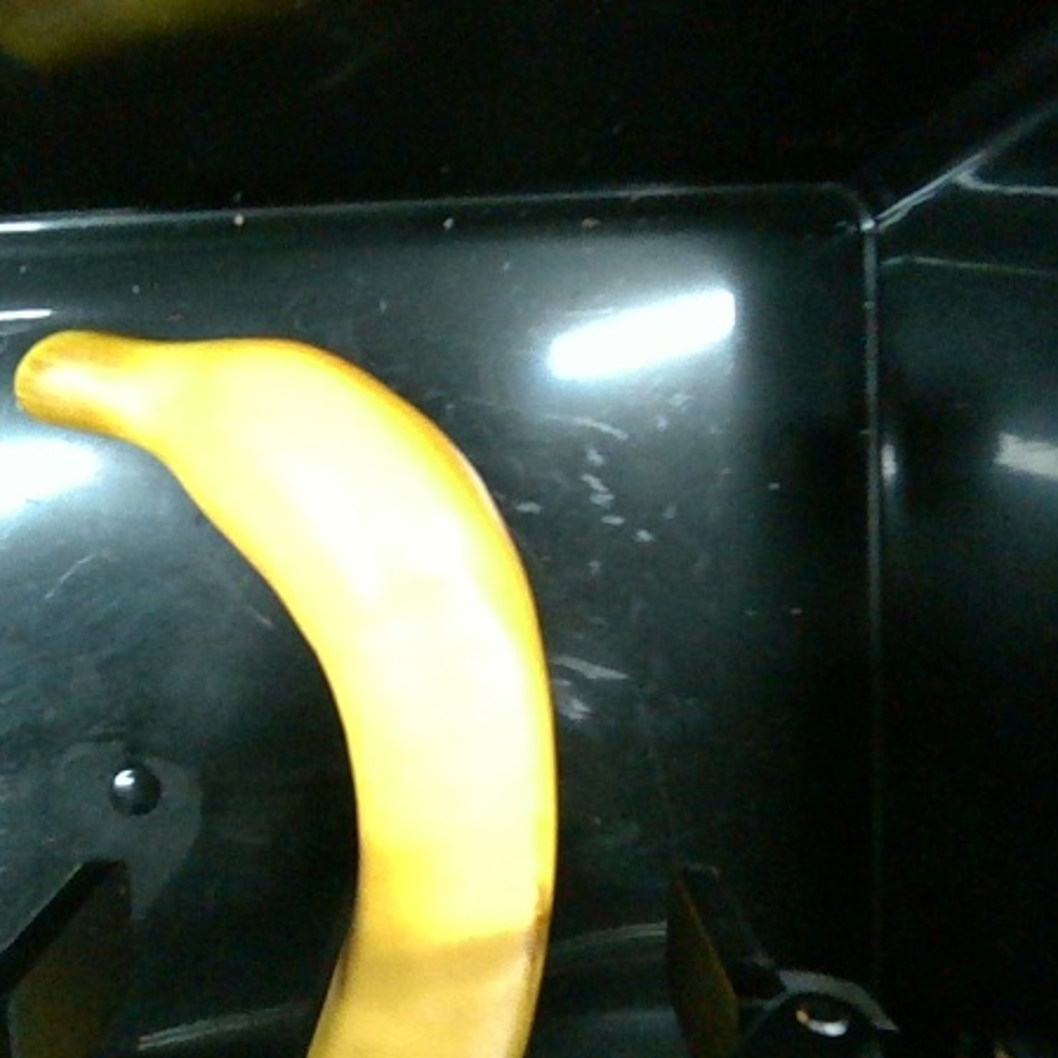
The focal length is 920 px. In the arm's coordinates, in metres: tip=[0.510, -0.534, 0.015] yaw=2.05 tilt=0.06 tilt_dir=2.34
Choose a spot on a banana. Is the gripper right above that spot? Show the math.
Banana: pixel (427, 682)
Spot straight below the gripper: (400, 920)
Error right in the picture ≈ 0.006 m
Error up in the picture ≈ 0.048 m
Picture right, in the arm's axes = (cos(yaw), sin(yaw)) = (cos(2.05), sin(2.05)) = (-0.461, 0.887)
Picture up, in the arm's axes = (-sin(yaw), cos(yaw)) = (-0.887, -0.461)
Move = error right × picture right + error up × picture up = 0.006 × (-0.461, 0.887) + 0.048 × (-0.887, -0.461) = (-0.045, -0.017) m
Target = tip + move = (0.510, -0.534) + (-0.045, -0.017) = (0.465, -0.551) m
Distance to move = √((-0.045)² + (-0.017)²) = 0.048 m
Lined up (within 0.02 m)? 0.048 ≥ 0.02, so no
